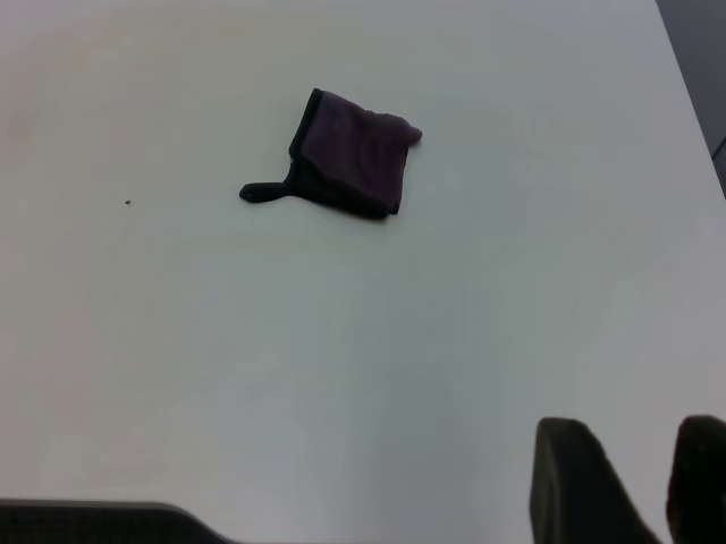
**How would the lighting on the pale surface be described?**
Soft and diffuse, without harsh shadows

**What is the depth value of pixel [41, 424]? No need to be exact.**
Depth: 47 cm.

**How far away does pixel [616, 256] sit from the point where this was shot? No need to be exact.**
Pixel [616, 256] sits about 58 cm away.

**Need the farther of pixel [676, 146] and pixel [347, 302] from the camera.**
Pixel [676, 146] is the farther one.

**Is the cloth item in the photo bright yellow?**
No, the cloth item is dark purple with black edging.

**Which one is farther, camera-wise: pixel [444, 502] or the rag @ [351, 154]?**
The rag @ [351, 154] is deeper.

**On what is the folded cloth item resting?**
A pale, smooth surface

